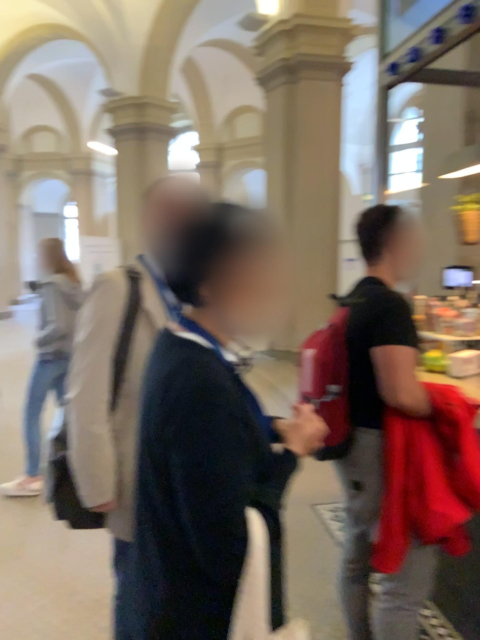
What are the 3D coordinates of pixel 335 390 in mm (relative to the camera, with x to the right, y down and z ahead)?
(294, 225, 1682)

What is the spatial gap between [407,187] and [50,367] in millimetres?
2807

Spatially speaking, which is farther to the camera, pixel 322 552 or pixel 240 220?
pixel 322 552

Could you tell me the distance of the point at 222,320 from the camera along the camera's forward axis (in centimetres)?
97

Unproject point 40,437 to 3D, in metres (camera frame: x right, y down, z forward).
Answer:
(-1.29, 0.77, 3.45)

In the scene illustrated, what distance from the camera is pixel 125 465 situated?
1512 mm

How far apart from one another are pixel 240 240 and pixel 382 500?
110 cm

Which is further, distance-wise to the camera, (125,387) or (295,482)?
(295,482)

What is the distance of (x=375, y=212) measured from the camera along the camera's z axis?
6.03 ft

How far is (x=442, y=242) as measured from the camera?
376 centimetres

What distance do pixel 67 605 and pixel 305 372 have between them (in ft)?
5.00

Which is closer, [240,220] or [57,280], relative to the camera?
[240,220]

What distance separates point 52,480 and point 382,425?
3.39ft

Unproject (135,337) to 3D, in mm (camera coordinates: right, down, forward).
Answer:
(-300, 55, 1523)

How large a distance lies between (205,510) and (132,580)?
0.33 meters

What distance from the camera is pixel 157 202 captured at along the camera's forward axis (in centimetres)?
156

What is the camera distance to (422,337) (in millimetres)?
2678

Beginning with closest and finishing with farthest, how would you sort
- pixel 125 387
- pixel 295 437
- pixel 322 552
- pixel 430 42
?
pixel 295 437, pixel 125 387, pixel 430 42, pixel 322 552

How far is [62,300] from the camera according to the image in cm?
349

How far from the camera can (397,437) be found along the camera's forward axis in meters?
1.63

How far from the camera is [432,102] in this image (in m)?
3.71

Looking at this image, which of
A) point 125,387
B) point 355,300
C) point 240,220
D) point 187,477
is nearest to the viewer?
point 187,477

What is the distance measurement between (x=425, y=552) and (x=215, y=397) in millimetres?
1190
